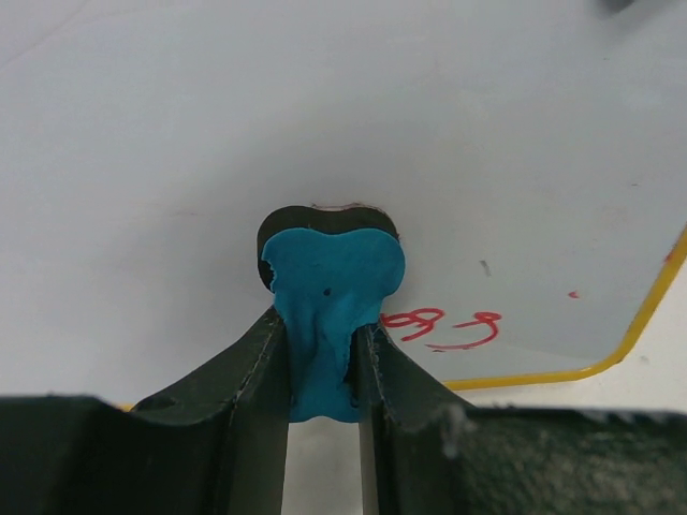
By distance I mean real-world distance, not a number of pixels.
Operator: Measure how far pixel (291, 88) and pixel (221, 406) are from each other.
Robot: Close to 3.1 inches.
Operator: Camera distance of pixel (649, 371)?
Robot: It's roughly 8.9 inches from the lens.
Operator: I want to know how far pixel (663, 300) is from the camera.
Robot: The depth is 9.5 inches.
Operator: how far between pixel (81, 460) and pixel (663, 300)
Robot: Close to 11.0 inches.
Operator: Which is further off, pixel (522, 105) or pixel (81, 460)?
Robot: I think pixel (522, 105).
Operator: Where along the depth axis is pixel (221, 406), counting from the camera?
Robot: Pixel (221, 406) sits about 2.8 inches away.
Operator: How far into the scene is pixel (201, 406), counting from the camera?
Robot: Roughly 2.8 inches from the viewpoint.
